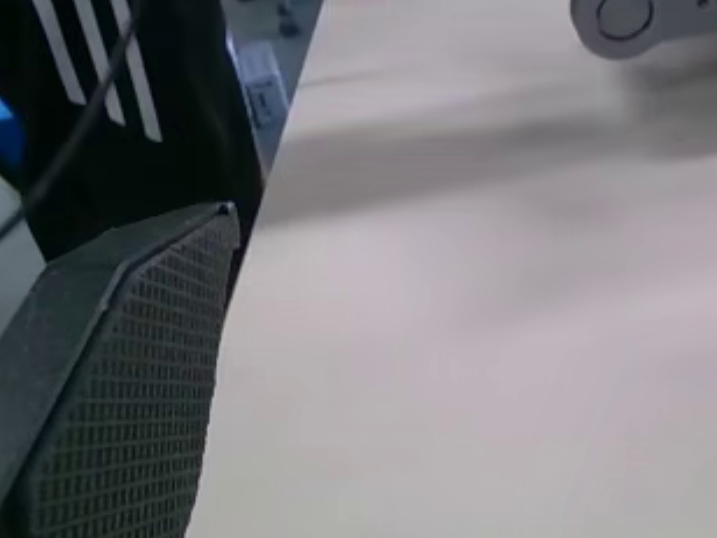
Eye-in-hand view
When the surface at (x=541, y=317) and the surface at (x=152, y=294) are compared by distance to the camera, the closer is the surface at (x=152, y=294).
Of the two, the surface at (x=189, y=292) and the surface at (x=501, y=275), the farther is the surface at (x=501, y=275).
Out of the surface at (x=396, y=206) and the surface at (x=434, y=71), the one further from the camera is the surface at (x=434, y=71).
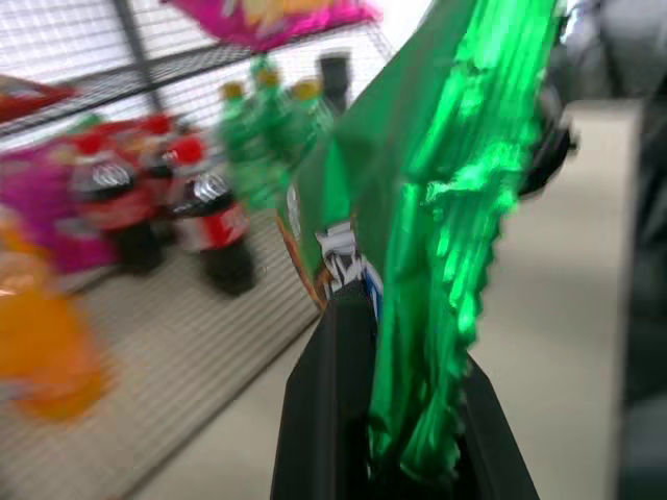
When the surface at (x=129, y=301) and the surface at (x=389, y=483) are compared by distance to the camera, the closer is the surface at (x=389, y=483).
Of the two, the surface at (x=20, y=448) and the surface at (x=368, y=393), the farther is the surface at (x=20, y=448).
Out of the surface at (x=186, y=334) and the surface at (x=101, y=419), the one further from the camera is the surface at (x=186, y=334).
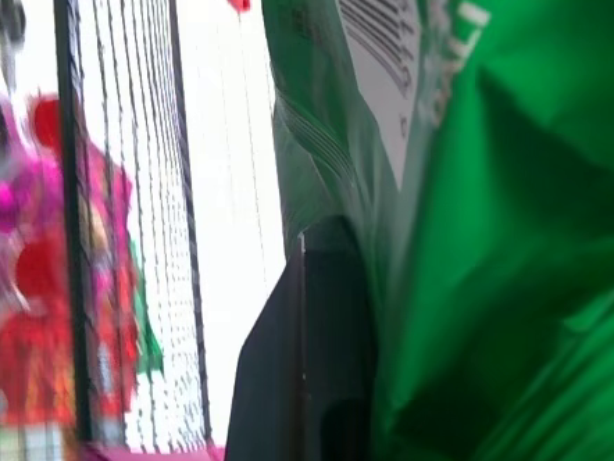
Out of the surface at (x=349, y=365) and the surface at (x=318, y=224), the one further from the camera is the surface at (x=318, y=224).
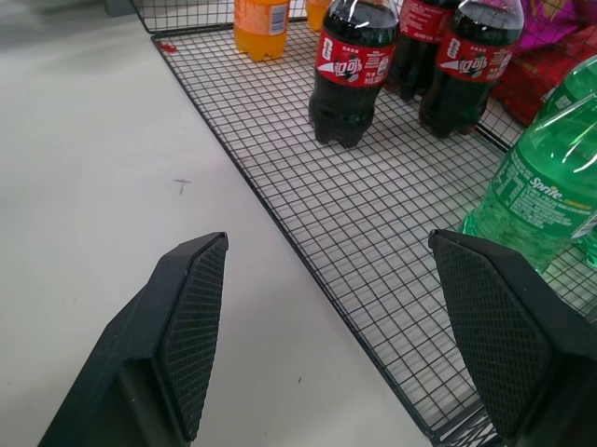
Out of the surface at (x=199, y=367) and the surface at (x=194, y=110), the one further from the camera is the surface at (x=194, y=110).
